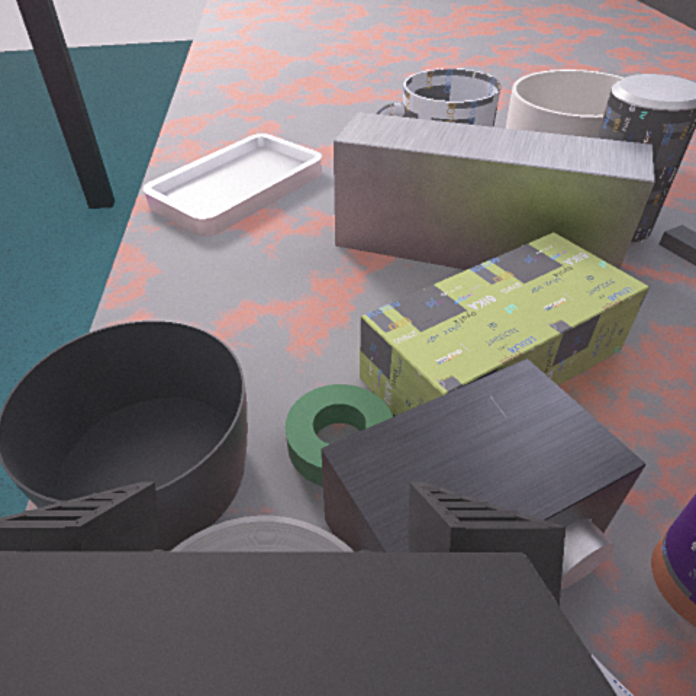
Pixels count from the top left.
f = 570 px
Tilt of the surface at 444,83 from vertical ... 0°
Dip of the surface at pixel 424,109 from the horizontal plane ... 90°
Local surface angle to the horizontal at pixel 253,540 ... 58°
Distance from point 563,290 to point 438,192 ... 130 mm
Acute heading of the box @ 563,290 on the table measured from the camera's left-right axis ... 33°
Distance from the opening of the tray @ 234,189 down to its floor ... 12 mm
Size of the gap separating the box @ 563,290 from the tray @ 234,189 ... 226 mm
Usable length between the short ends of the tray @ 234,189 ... 155 mm
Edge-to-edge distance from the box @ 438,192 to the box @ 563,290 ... 13 mm
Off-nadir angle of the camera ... 47°
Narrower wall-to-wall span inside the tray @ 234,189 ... 88 mm
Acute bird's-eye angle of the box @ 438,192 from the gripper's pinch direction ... 21°
